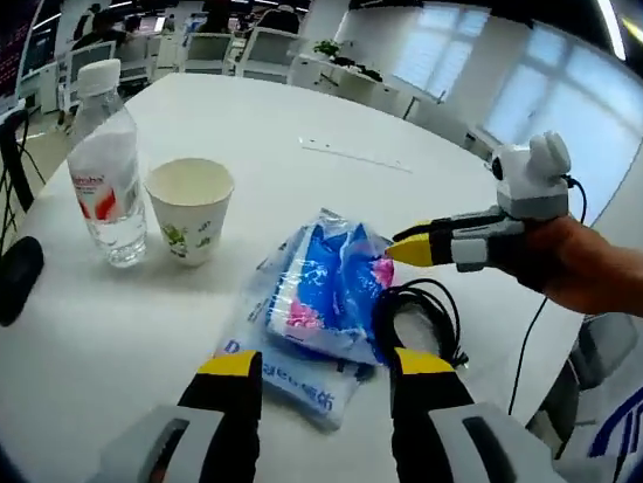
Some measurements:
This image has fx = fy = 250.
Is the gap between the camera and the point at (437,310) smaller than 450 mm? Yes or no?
Yes.

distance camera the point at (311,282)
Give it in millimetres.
Somewhere near 213 mm.

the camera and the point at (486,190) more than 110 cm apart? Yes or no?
No.

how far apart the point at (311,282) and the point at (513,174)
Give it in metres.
It's about 0.196 m.

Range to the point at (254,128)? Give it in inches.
About 17.8 in.

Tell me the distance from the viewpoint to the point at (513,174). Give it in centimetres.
Maybe 14.8 cm.

